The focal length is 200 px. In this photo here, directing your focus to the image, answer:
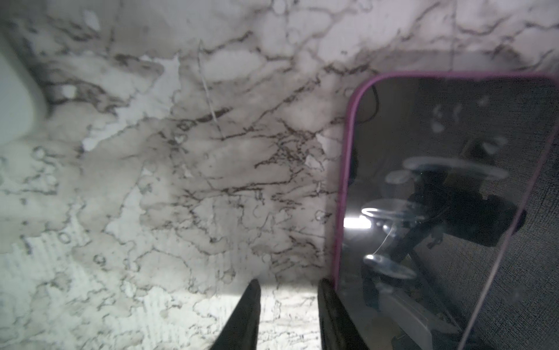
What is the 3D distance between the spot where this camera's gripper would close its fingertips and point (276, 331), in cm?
3.0

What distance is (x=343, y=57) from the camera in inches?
2.64

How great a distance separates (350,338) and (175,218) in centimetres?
7.7

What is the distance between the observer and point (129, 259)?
8.9 centimetres

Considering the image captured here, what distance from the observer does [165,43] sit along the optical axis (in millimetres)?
64

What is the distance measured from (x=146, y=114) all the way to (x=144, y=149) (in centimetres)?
1.2

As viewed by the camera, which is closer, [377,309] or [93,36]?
[93,36]

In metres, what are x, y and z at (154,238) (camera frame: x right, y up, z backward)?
(-0.059, -0.024, -0.086)

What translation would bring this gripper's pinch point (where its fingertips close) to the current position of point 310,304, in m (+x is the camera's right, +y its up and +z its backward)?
(0.012, -0.009, -0.007)

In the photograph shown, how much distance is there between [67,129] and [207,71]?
55mm

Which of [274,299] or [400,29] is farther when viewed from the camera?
[274,299]

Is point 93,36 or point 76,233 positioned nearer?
point 93,36

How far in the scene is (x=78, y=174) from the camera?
76mm

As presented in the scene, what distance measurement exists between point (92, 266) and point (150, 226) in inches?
1.39

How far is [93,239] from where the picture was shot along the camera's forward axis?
0.085m

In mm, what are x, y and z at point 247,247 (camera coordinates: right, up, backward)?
(-18, -29, -89)

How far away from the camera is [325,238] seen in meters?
0.089

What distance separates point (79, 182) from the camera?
77 mm

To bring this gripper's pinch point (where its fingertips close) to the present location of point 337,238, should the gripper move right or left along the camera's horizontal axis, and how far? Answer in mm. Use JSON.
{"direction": "right", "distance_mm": 22}

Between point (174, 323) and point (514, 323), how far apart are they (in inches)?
6.65

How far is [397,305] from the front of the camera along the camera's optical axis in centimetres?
8.9

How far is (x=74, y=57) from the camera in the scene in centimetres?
6.4

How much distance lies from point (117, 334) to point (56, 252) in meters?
0.050

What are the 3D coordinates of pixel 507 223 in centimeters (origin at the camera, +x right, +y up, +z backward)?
(8.4, -1.6, -7.5)

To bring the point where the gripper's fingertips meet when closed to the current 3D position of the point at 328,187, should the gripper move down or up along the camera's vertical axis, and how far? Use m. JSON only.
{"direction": "up", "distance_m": 0.048}
